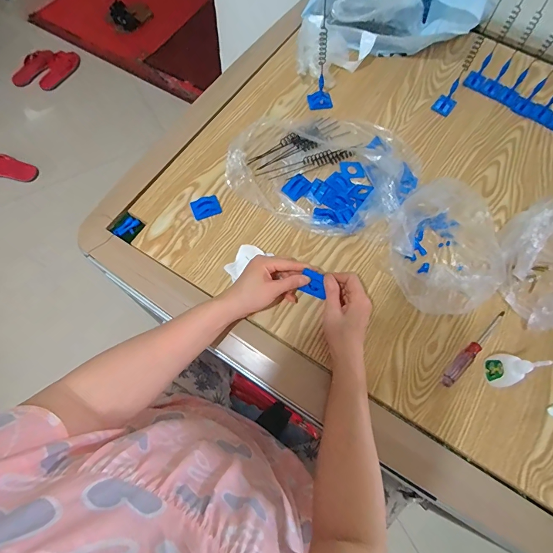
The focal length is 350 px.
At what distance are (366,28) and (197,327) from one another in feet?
2.21

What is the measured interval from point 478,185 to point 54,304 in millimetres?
1400

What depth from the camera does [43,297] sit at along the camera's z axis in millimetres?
1308

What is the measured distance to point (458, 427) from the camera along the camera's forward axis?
46.0 centimetres

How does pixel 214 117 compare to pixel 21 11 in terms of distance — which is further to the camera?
pixel 21 11

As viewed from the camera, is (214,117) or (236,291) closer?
(236,291)

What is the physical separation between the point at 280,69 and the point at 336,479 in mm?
719

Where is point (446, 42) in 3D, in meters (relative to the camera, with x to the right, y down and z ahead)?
(0.364, -0.502, 0.743)

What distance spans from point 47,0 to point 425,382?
8.775 ft

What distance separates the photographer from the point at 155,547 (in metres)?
0.26

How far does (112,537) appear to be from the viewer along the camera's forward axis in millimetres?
248

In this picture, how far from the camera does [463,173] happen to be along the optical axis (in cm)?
61.8

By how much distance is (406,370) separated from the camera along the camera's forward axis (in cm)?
48.5

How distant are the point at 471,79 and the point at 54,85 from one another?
6.326ft

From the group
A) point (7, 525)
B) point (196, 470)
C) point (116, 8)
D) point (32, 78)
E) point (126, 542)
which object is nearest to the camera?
point (7, 525)

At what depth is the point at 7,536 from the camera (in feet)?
0.70

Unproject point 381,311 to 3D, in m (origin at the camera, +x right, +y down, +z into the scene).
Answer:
(0.156, 0.052, 0.516)

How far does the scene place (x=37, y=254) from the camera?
1.38 m

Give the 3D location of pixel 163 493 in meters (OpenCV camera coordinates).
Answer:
(-0.099, 0.190, 0.303)

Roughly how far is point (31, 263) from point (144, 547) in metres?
1.44

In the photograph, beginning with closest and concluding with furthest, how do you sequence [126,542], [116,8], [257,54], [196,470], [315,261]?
1. [126,542]
2. [196,470]
3. [315,261]
4. [257,54]
5. [116,8]

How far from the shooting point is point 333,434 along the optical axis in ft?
1.37

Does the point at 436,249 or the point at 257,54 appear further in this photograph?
the point at 257,54
